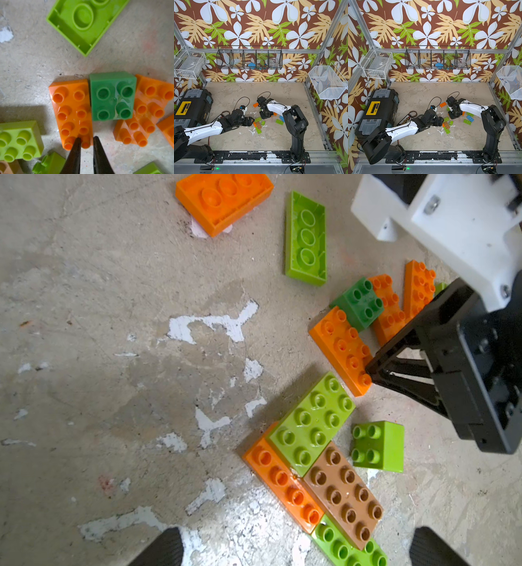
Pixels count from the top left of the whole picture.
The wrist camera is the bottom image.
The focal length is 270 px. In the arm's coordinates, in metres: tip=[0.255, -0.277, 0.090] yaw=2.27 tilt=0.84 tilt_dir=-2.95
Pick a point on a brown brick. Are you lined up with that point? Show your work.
Brown brick: pixel (344, 496)
Spot straight below the gripper: (237, 509)
Gap right in the image ≈ 0.062 m
Gap up in the image ≈ 0.005 m
Image right, in the arm's axes = (cos(yaw), sin(yaw)) = (cos(2.27), sin(2.27)) = (-0.644, 0.765)
Image up, in the arm's axes = (-sin(yaw), cos(yaw)) = (-0.765, -0.644)
Move = gap right · image right + gap up · image up = 0.062 · (-0.644, 0.765) + 0.005 · (-0.765, -0.644) = (-0.044, 0.044) m
Target = tip + move = (0.255, -0.277) + (-0.044, 0.044) = (0.211, -0.233) m
Distance to move = √((-0.044)² + 0.044²) = 0.062 m
Lined up (within 0.02 m)? 0.062 ≥ 0.02, so no
